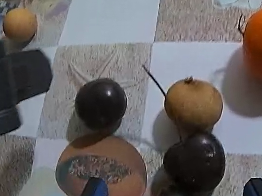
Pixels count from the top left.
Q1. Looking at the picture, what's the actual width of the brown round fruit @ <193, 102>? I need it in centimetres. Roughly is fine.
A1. My estimate is 3 cm.

